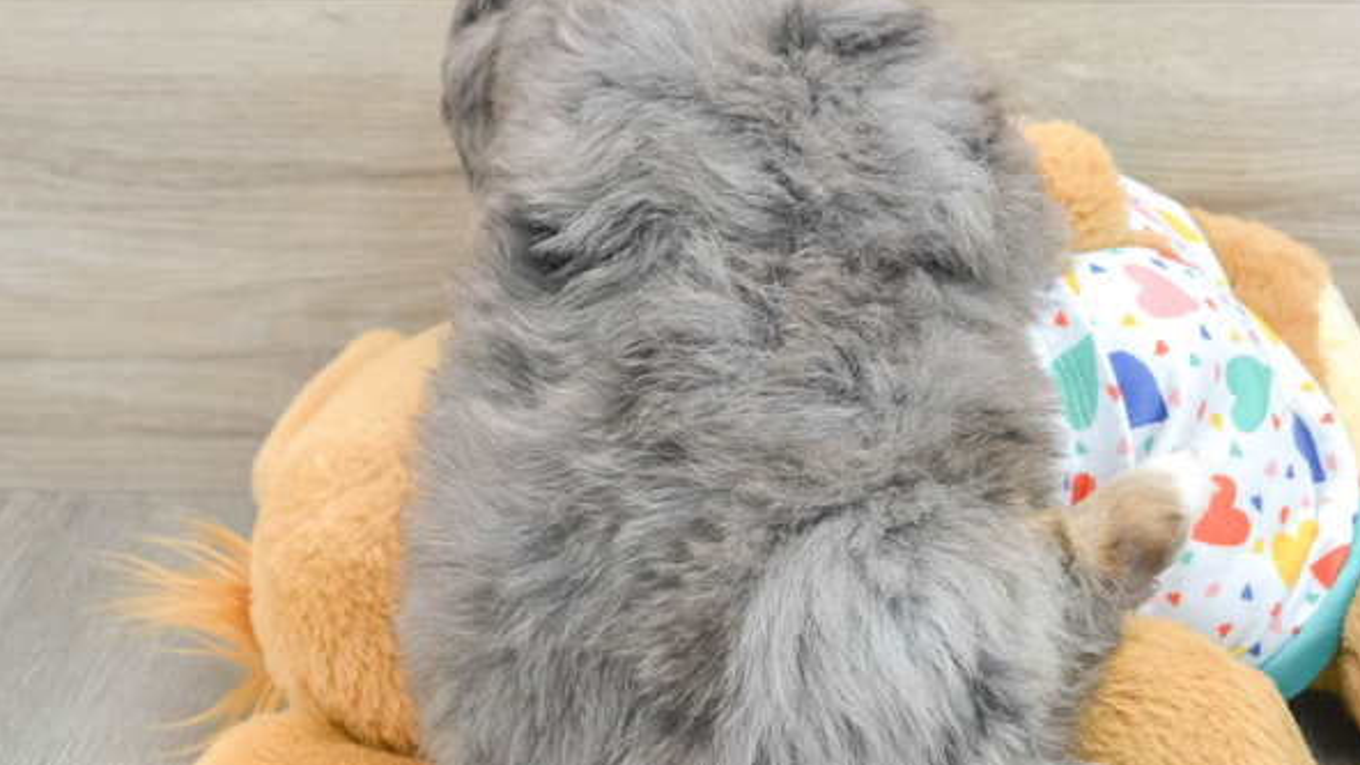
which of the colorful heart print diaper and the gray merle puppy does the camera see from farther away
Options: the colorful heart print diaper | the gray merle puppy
the colorful heart print diaper
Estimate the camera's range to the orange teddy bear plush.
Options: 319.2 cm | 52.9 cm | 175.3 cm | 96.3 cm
52.9 cm
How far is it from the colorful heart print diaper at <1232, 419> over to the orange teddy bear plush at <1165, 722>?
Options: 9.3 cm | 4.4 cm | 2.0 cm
9.3 cm
